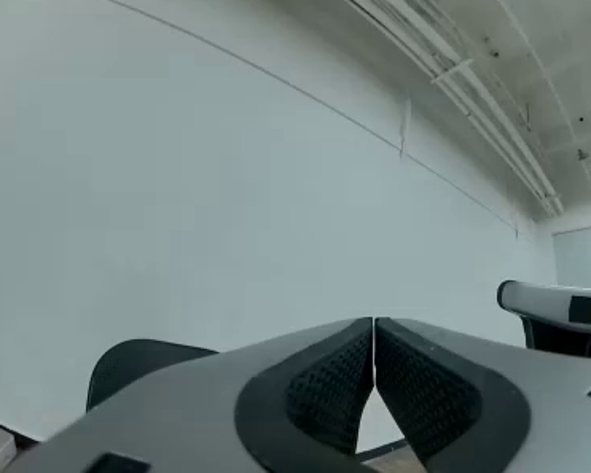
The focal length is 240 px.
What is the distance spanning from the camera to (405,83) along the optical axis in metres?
1.68

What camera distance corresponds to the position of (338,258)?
1227 millimetres

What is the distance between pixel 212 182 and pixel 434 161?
1632 mm

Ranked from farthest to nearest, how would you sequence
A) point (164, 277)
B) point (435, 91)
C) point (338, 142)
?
point (435, 91) > point (338, 142) > point (164, 277)

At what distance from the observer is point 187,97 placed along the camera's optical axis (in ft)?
3.38

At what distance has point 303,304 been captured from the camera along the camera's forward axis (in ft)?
3.72

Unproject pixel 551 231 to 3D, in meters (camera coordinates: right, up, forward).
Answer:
(3.843, -0.064, 2.345)

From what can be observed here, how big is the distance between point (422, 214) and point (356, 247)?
645 millimetres

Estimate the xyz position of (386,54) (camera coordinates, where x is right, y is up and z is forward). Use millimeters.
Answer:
(699, 1589, 1635)

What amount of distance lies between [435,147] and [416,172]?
44.0 cm

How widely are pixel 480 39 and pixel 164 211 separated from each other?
2.99 metres

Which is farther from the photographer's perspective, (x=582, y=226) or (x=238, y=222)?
(x=582, y=226)

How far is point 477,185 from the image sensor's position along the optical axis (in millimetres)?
1905

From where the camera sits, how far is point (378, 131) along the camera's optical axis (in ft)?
4.78

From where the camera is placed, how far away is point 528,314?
0.12m

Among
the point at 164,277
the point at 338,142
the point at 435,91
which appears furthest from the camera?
the point at 435,91

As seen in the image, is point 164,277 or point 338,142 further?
point 338,142

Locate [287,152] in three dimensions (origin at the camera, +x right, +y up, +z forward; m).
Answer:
(-0.053, 0.424, 1.197)

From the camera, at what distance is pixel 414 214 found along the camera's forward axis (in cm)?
148.4

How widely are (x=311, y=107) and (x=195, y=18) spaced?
2.791 ft

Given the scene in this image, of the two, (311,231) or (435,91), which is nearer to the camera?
(311,231)

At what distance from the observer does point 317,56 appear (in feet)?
4.40

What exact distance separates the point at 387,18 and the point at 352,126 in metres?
0.75
